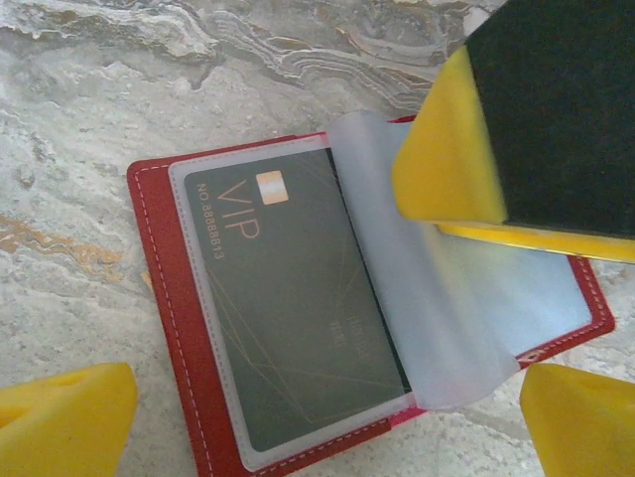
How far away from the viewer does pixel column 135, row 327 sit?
119 mm

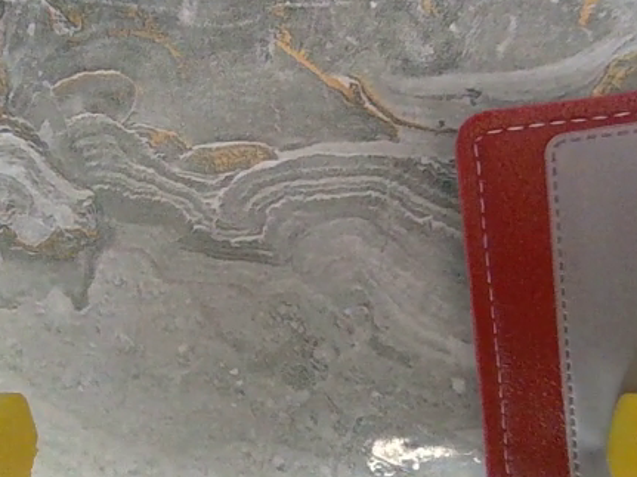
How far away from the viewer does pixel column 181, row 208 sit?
106 mm

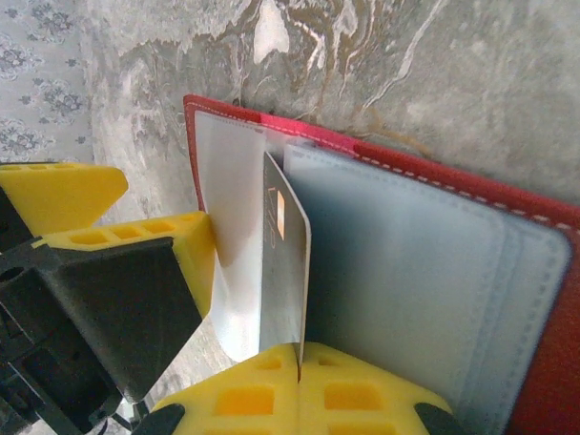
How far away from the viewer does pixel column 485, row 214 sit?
61 mm

